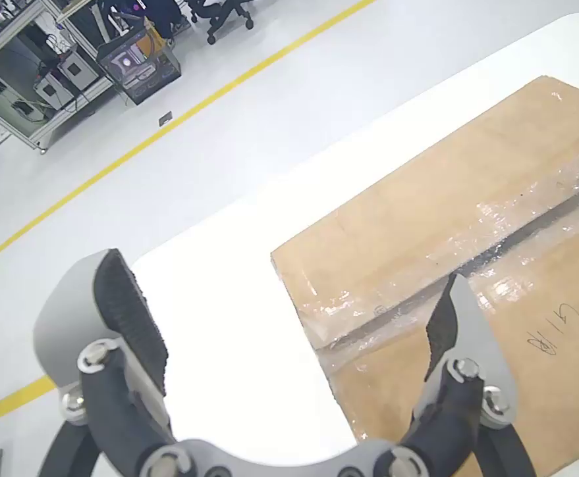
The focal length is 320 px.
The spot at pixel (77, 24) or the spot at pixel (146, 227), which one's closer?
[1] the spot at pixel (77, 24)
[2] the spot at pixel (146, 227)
2
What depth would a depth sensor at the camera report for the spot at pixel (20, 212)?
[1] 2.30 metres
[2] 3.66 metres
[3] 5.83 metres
1
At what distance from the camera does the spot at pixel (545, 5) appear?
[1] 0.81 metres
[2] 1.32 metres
2
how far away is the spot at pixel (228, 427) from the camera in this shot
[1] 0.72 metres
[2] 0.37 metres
2
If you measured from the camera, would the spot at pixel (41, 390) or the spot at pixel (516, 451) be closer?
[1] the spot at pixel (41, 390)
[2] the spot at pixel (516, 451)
2
